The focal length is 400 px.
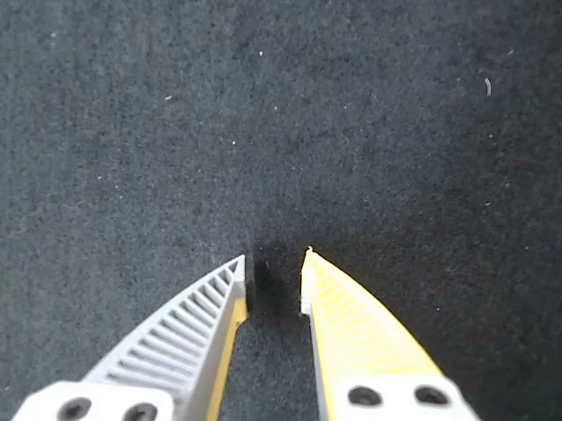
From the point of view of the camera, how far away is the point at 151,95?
0.406 ft

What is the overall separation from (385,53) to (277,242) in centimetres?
6.4

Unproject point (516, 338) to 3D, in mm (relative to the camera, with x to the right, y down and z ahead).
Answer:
(72, 39, 118)

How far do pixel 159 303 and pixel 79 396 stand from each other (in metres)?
0.060

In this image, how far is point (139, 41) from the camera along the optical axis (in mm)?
123

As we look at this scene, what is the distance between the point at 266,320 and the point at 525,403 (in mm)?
81

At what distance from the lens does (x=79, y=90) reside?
0.126m

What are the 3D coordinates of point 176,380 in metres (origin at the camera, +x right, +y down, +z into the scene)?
(-0.018, 0.033, 0.076)

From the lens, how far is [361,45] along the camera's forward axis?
4.57 inches

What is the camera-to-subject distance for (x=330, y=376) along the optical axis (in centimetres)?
7.5

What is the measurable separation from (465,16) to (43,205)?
0.140m

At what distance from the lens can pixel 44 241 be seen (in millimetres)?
132

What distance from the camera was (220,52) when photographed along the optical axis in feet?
0.395

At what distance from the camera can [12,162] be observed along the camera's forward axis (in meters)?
0.131

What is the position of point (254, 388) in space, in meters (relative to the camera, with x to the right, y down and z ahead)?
(-0.005, 0.058, 0.128)

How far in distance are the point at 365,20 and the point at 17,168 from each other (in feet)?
0.389

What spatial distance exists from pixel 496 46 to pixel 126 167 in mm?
115

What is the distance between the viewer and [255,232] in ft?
0.406
